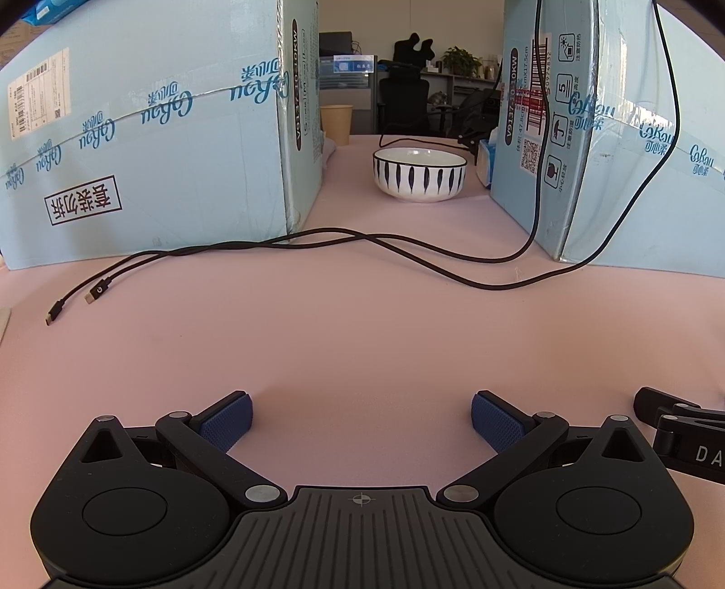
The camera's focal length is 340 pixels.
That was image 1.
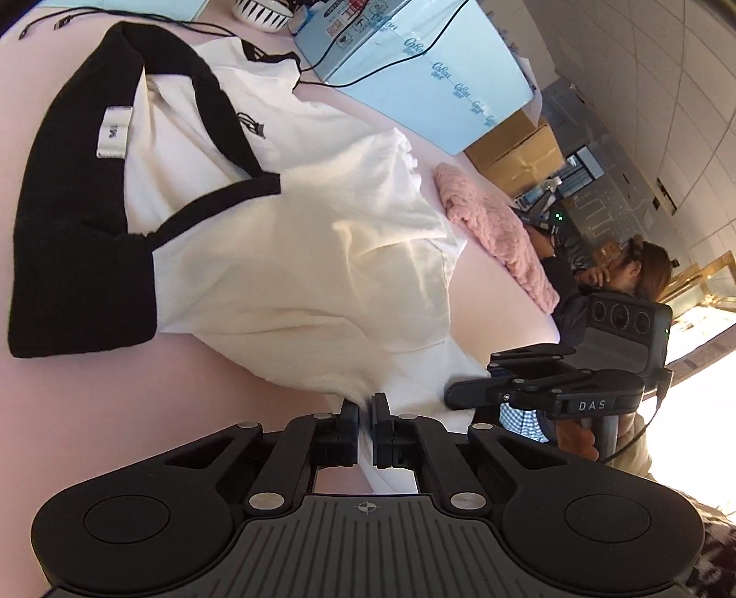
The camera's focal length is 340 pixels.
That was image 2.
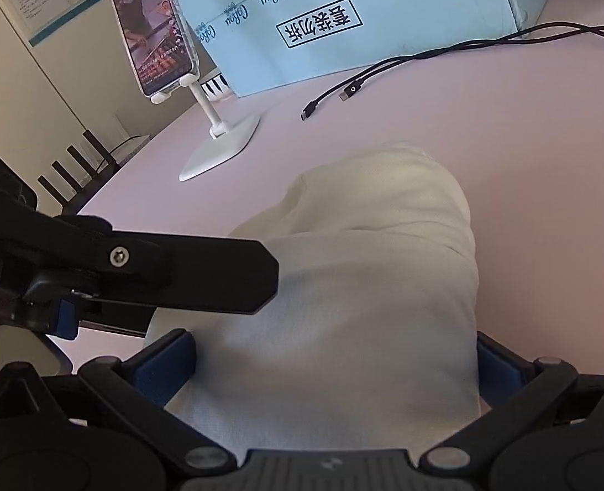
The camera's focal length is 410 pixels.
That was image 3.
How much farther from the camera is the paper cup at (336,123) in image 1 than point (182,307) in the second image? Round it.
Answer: 50 cm
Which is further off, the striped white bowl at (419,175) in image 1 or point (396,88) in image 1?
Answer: point (396,88) in image 1
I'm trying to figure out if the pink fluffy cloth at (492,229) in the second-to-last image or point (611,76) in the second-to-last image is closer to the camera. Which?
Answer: the pink fluffy cloth at (492,229) in the second-to-last image
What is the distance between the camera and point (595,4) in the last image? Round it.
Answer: 29 cm
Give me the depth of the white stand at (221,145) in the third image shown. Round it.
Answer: 47 cm
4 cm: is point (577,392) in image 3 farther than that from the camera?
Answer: yes
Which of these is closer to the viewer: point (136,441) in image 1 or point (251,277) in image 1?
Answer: point (136,441) in image 1
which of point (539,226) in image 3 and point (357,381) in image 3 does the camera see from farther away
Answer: point (539,226) in image 3
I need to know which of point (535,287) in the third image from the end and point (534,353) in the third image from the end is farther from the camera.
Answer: point (535,287) in the third image from the end
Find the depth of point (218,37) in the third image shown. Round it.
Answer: 55 cm
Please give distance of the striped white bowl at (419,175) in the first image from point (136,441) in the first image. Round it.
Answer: 34 cm
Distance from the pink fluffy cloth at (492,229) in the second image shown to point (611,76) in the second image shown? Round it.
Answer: 472 cm
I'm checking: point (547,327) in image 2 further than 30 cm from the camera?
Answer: yes
